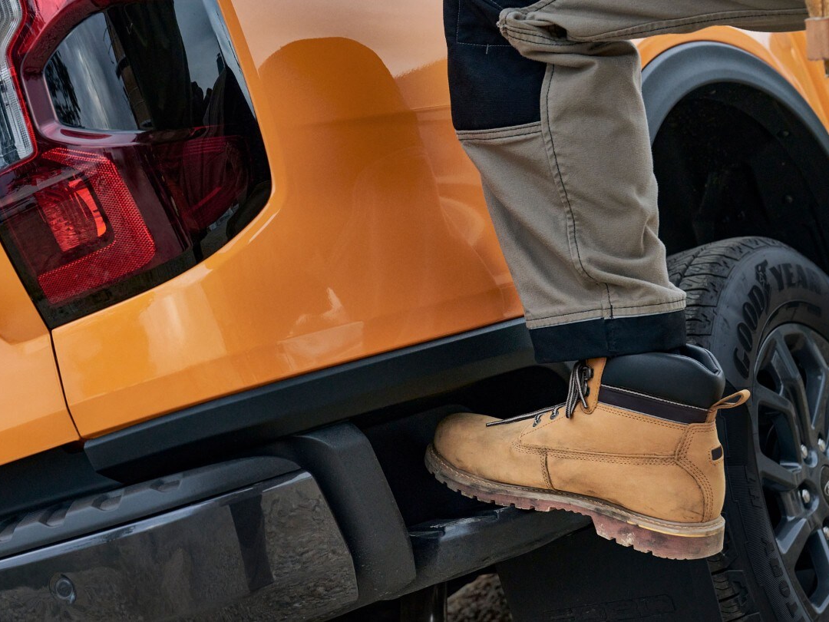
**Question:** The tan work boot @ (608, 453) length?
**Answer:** 29 cm

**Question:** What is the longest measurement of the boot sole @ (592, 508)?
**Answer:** 31 cm

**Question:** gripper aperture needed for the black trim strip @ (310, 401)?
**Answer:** 5 cm

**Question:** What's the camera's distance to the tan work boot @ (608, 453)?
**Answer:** 146 cm

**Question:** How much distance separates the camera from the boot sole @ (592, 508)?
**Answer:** 149 cm

